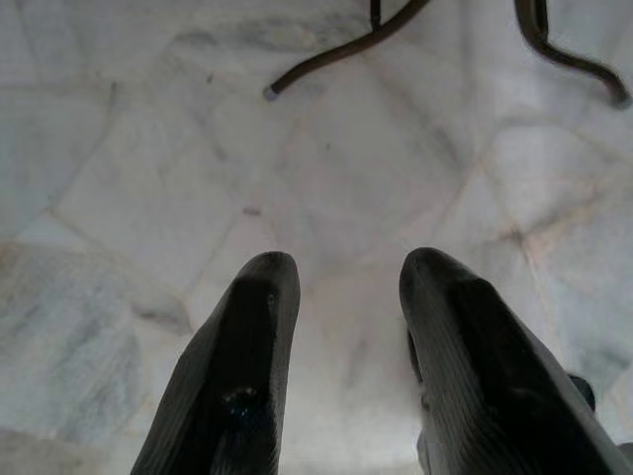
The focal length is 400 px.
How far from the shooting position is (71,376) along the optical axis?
2.400 feet

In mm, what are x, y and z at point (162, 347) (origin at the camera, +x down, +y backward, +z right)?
(198, -725, -283)

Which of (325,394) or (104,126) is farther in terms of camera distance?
(104,126)

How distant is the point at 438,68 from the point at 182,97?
527mm

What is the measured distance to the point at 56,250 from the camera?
818mm

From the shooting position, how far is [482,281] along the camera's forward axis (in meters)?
0.092

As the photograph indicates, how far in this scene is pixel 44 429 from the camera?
718 millimetres

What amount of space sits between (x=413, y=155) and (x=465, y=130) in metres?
0.109

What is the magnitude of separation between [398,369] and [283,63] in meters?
0.641

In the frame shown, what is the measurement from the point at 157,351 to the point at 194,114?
47.6cm

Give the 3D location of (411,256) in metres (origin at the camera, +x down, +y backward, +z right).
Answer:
(0.005, -0.110, 0.025)

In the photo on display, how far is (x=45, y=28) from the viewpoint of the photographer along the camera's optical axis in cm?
88.6

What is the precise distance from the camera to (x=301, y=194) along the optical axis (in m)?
0.754

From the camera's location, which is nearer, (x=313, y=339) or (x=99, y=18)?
(x=313, y=339)

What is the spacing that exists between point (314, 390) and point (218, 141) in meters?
0.513

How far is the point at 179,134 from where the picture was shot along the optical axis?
83.0cm

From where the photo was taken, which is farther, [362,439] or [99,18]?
[99,18]

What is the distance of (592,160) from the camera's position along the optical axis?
71.6 cm

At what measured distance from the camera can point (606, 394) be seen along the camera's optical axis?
2.115ft

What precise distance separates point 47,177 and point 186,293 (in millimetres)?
422

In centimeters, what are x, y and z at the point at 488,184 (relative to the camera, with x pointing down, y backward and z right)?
(-9.7, -72.3, 30.5)
